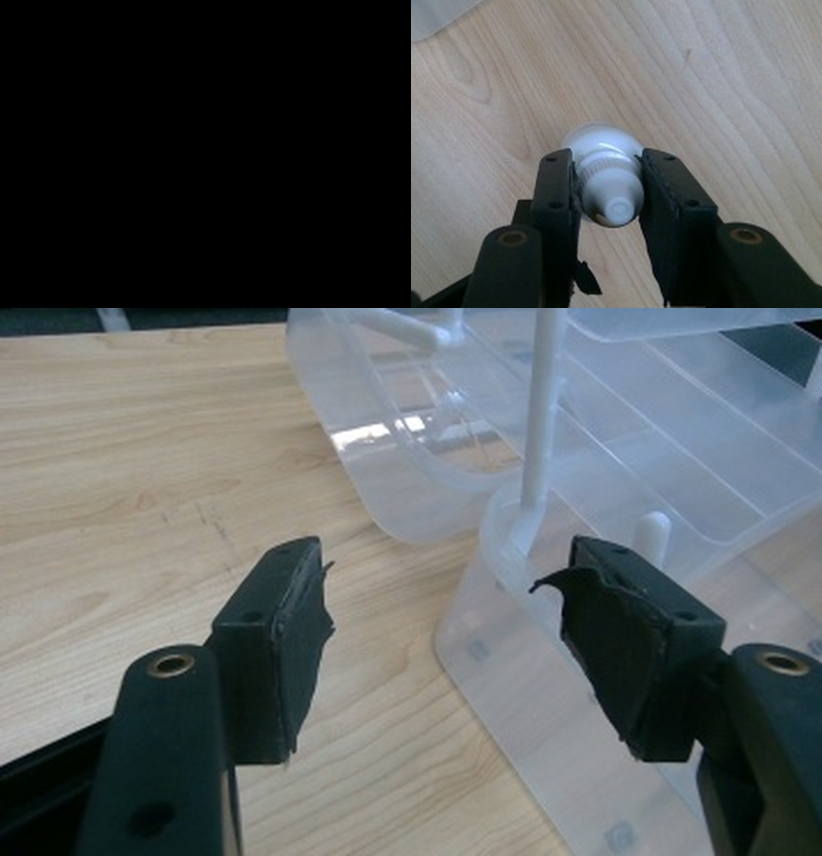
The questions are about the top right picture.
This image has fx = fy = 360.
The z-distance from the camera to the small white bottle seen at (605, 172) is 10cm.
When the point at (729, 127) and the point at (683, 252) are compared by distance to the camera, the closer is the point at (683, 252).
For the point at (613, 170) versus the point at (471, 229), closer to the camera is the point at (613, 170).
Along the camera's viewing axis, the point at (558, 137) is 19cm out.
